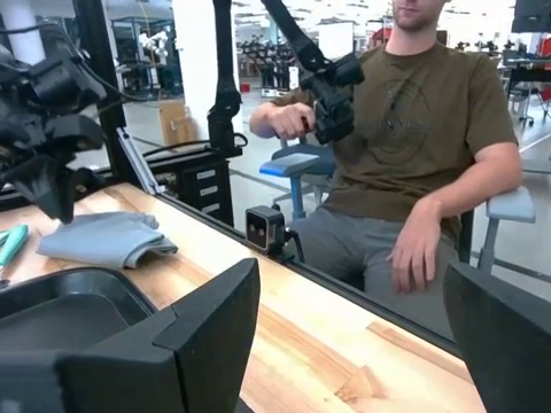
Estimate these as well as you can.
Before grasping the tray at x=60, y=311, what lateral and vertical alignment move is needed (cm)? left 26.6 cm / down 16.4 cm
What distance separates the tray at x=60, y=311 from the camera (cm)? 36.5 cm
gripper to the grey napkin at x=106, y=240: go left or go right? left
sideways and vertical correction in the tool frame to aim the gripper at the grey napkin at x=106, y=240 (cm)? left 26.6 cm / down 13.0 cm
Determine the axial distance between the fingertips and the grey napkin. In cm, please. 30.8 cm
